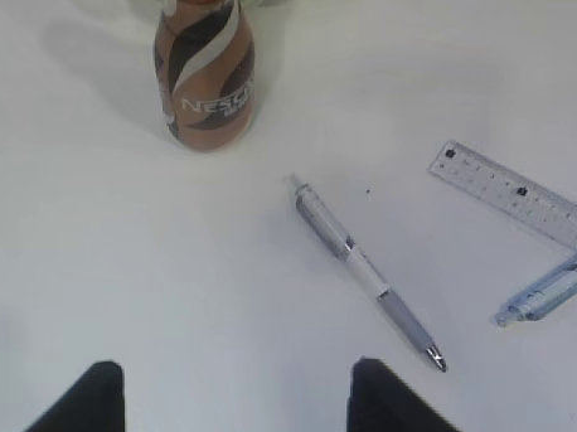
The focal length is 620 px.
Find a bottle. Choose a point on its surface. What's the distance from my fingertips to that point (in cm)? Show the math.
Where the fingertips would meet: at (237, 404), depth: about 12.0 cm
Bottle: at (203, 42), depth: about 30.7 cm
Forward = object depth - fingertip depth = 30.7 - 12.0 = 18.7 cm
Right of the fingertips: about -1.3 cm
Down from the fingertips: about -13.0 cm
Total distance = sqrt(forward^2 + right^2 + down^2) = sqrt(18.7^2 + (-1.3)^2 + (-13.0)^2) = 22.8 cm
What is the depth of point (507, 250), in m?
0.39
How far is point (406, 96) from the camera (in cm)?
42.0
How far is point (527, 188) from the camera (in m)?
0.40
